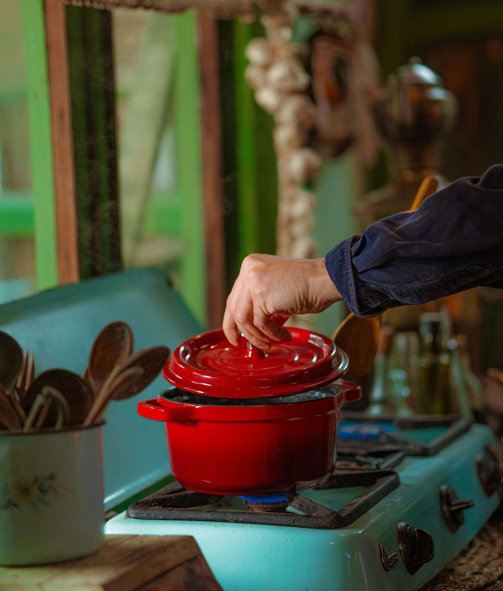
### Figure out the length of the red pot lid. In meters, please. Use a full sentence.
Judging from the image, the red pot lid is about 0.22 m long.

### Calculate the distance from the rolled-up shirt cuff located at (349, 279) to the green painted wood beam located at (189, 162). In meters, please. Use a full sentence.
Measured point to point, the rolled-up shirt cuff located at (349, 279) and the green painted wood beam located at (189, 162) are 1.13 m apart.

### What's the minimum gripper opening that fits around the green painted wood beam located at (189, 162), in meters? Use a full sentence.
Edge to edge, the green painted wood beam located at (189, 162) spans 0.05 m.

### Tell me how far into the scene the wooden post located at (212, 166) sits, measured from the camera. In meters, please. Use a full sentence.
Relative to the camera, the wooden post located at (212, 166) sits at a depth of 2.36 m.

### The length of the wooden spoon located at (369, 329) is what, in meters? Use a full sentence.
Physically, the wooden spoon located at (369, 329) is about 0.30 m in length.

